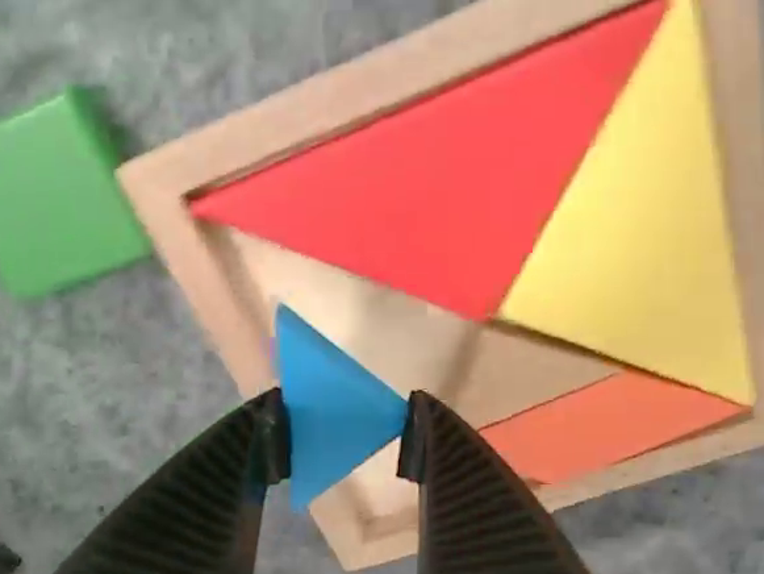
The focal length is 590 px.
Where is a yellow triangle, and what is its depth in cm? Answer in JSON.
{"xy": [639, 252], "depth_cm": 12.4}
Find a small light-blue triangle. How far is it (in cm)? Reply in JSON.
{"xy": [318, 375], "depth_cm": 12.7}
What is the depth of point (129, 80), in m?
0.120
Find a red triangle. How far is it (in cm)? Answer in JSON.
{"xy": [449, 173], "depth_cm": 11.8}
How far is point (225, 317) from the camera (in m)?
0.134
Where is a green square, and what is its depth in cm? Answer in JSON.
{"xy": [42, 191], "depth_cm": 12.0}
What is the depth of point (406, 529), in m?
0.159
